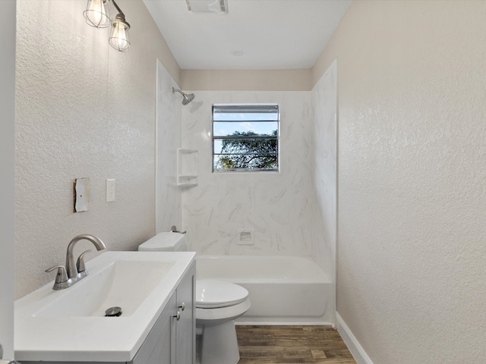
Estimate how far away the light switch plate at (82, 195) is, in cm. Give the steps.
Opposite edges: (81, 178), (81, 212)
True size ~ 14.9 cm
Apparent size = 212 - 178 = 34 px
Focal length ~ 270 px
Distance from the camera = focal length * true size / apparent size = 270 * 14.9 / 34 = 118.3 cm
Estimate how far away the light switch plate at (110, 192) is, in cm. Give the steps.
Opposite edges: (110, 178), (110, 202)
True size ~ 12.3 cm
Apparent size = 202 - 178 = 24 px
Distance from the camera = focal length * true size / apparent size = 270 * 12.3 / 24 = 138.4 cm
